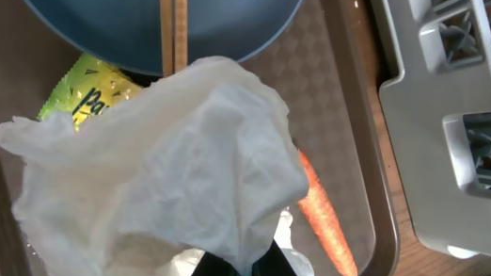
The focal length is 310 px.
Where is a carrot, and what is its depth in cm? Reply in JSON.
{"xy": [316, 207], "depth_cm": 23.9}
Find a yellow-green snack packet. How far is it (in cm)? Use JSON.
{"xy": [94, 87], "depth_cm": 20.9}
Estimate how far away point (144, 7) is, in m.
0.23
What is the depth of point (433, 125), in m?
0.24
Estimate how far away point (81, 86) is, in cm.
20.8
